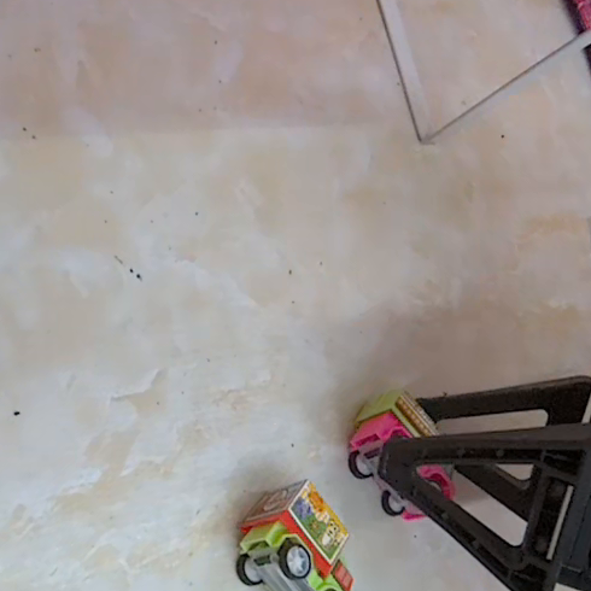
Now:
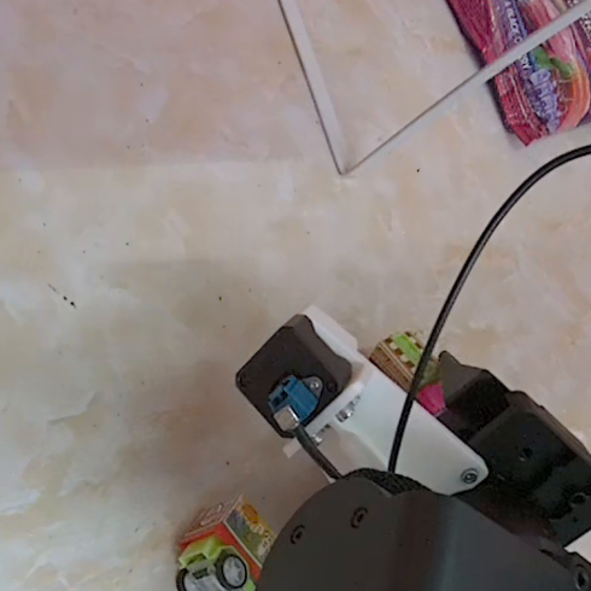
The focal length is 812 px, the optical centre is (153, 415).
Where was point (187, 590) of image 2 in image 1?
[247, 576]
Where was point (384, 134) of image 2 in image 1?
[468, 97]
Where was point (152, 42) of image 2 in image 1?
out of view
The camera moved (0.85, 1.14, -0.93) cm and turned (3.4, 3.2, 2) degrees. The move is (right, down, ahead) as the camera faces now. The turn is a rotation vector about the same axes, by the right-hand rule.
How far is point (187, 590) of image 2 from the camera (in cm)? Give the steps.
In image 1: (247, 576)
Lens distortion: small, but non-square pixels can throw off triangulation
Depth ≈ 33.6 cm
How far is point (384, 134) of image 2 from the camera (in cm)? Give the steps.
In image 1: (468, 97)
Lens distortion: small, but non-square pixels can throw off triangulation
Depth ≈ 48.7 cm
